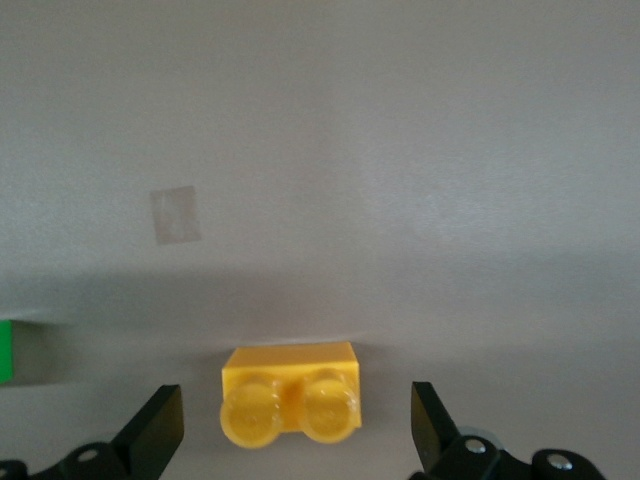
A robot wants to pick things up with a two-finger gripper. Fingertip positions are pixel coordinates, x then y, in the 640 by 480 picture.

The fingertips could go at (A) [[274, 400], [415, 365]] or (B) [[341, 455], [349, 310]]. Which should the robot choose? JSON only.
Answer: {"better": "B", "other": "finger_hits_object"}

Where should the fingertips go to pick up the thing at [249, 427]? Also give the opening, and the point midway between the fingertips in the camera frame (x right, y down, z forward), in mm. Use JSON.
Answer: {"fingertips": [[291, 334], [293, 439]], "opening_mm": 52, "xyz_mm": [-15, 70, 189]}

